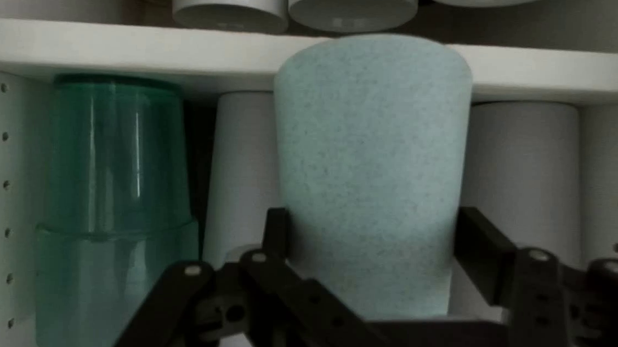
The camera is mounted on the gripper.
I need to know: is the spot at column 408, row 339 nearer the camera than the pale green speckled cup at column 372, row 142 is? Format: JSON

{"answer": true}

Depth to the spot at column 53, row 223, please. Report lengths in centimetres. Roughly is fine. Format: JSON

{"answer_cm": 20}

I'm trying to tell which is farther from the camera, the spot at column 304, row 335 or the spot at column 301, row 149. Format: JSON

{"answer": "spot at column 301, row 149"}

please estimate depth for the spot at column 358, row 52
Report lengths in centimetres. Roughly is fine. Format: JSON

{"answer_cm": 13}

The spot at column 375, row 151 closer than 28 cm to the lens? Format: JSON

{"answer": true}

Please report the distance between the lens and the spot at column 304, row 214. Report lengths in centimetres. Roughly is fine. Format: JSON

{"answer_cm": 15}

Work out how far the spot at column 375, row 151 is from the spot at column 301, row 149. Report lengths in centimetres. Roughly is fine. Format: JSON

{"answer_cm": 3}

